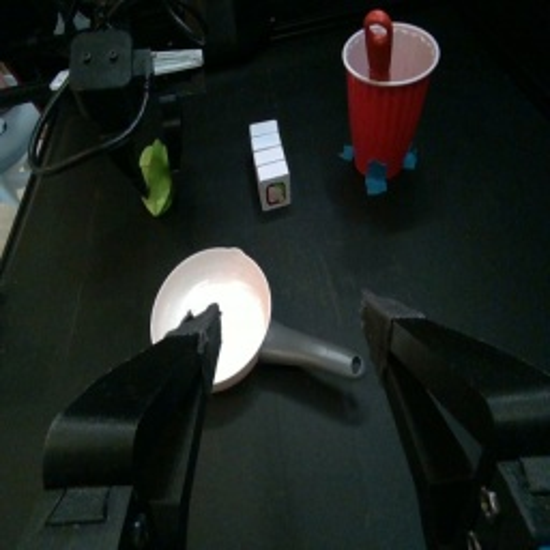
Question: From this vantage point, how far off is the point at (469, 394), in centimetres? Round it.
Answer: The camera is 8 centimetres from the point at (469, 394).

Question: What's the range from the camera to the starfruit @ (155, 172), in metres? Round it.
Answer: 0.42 metres or so.

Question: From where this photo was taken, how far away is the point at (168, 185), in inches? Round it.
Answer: About 17 inches from the camera.

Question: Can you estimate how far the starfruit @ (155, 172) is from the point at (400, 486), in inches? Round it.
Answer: I get 14 inches.

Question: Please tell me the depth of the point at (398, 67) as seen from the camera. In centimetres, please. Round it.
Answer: Around 41 centimetres.

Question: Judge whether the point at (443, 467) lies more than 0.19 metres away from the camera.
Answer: no

